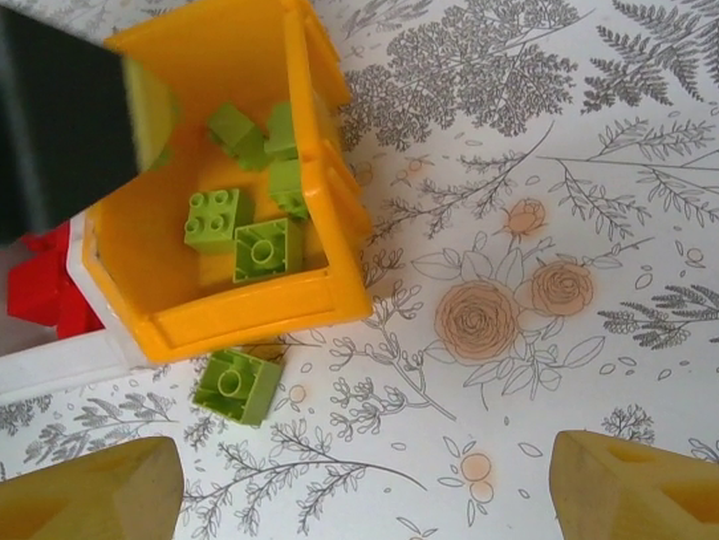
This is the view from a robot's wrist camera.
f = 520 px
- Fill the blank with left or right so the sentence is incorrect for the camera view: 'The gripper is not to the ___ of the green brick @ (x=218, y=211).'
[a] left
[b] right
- b
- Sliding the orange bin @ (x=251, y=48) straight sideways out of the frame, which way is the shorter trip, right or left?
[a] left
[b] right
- a
